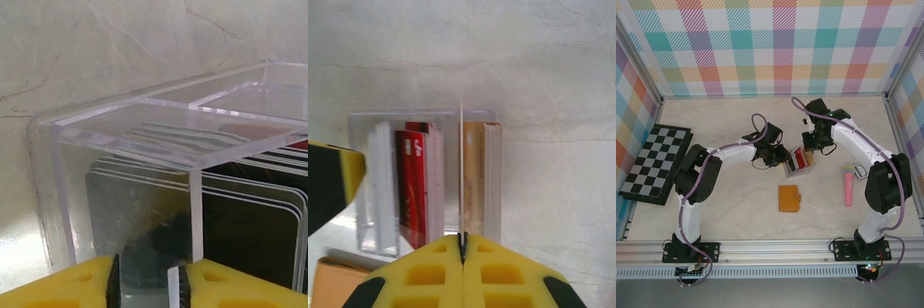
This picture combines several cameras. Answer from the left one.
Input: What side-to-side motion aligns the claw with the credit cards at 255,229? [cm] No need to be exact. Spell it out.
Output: two centimetres to the right
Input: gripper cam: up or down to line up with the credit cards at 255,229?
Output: up
